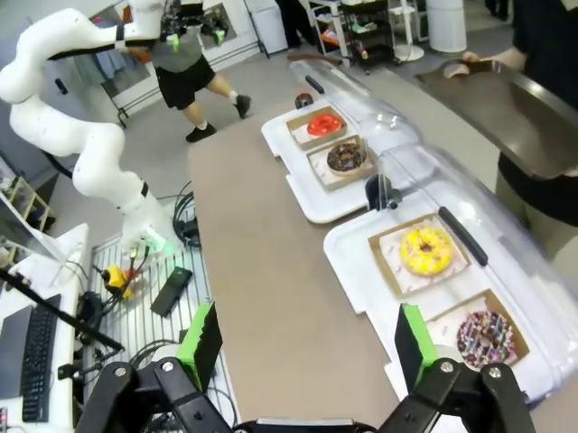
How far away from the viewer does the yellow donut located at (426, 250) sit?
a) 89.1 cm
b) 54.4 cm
b
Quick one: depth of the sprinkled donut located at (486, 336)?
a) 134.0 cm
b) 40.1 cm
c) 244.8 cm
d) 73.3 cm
b
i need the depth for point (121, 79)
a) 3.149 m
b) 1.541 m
a
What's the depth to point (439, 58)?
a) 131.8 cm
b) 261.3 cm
b
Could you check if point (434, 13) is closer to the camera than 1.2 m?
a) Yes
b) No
b
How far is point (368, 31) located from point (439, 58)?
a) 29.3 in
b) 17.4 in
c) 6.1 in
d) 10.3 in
a
